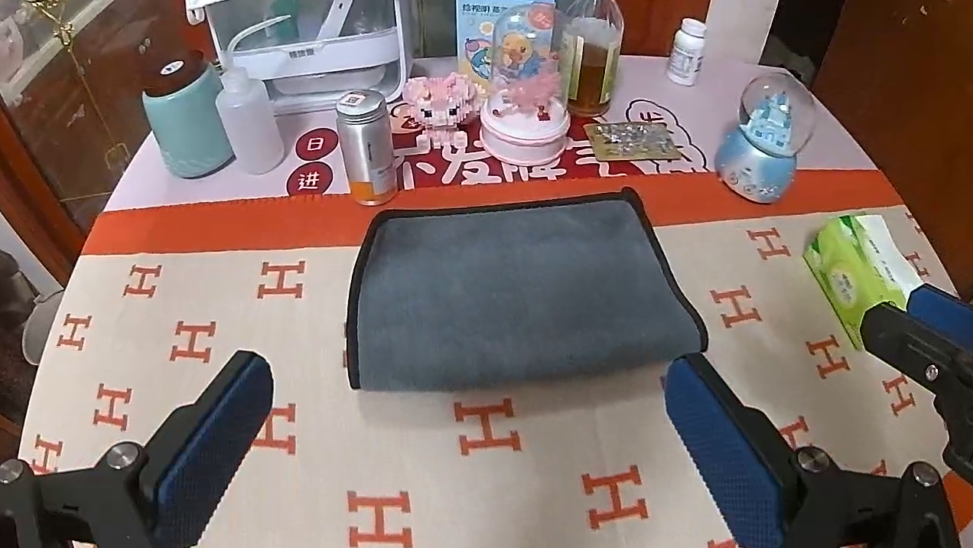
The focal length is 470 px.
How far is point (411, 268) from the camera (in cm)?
42.8
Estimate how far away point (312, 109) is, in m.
0.619
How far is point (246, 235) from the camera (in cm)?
46.8
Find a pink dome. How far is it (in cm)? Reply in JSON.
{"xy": [526, 88], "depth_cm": 51.1}
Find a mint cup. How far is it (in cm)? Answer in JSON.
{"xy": [186, 122], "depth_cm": 47.3}
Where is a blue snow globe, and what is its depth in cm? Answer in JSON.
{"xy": [766, 138], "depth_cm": 45.5}
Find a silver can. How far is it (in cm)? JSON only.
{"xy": [366, 148], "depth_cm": 44.4}
